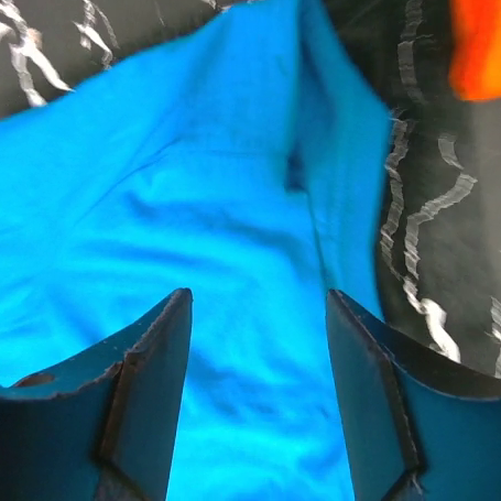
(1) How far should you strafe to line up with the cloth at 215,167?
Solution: 2.1cm to the left.
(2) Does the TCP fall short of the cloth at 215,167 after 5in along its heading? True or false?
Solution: False.
